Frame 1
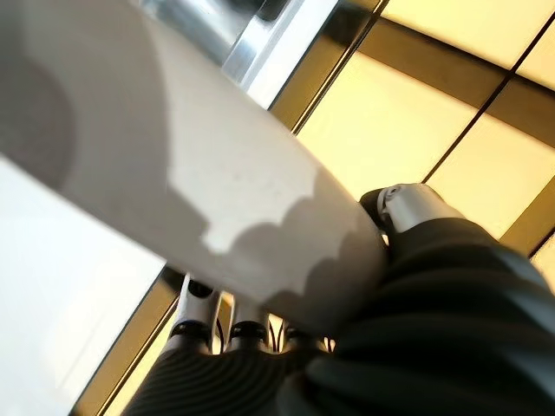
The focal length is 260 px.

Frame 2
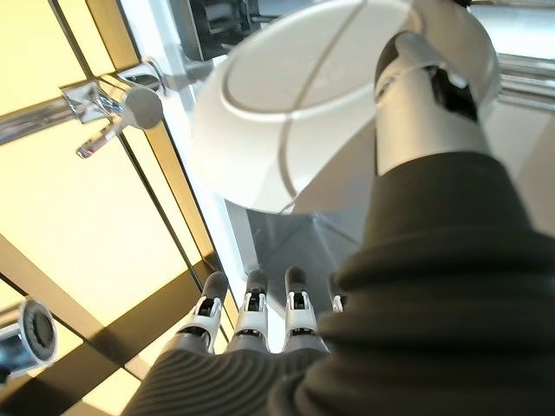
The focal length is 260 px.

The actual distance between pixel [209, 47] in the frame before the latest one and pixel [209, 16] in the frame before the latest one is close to 4.3 cm.
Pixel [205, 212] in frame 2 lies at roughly 52.3 cm from the camera.
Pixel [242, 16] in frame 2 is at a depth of 27.1 cm.
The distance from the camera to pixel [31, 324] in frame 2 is 15.7 cm.
